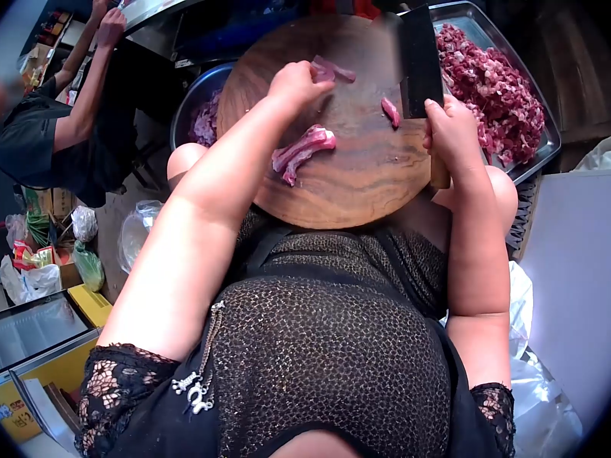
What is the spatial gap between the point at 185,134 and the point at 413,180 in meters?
0.834

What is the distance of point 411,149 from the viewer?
0.366m

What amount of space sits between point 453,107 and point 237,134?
276mm

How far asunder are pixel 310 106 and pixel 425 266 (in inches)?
13.34

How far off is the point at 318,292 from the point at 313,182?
239 mm

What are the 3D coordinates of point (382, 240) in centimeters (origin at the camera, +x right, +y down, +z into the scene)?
(13.4, 2.1, 39.2)

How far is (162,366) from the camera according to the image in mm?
128

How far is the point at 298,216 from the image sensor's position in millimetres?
426

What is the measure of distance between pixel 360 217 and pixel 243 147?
0.761ft

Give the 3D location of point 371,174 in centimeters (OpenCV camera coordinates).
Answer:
(11.5, -9.4, 38.9)

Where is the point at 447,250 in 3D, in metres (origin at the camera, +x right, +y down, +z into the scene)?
(0.208, 0.033, 0.299)

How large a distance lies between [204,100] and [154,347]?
945 mm

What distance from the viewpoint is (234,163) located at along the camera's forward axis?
24.6 cm

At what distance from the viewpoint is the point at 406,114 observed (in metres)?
0.321

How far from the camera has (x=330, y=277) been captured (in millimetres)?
297

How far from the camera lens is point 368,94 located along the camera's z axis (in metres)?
0.371

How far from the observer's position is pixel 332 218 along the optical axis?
410mm

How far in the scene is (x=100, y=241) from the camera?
3.626 ft
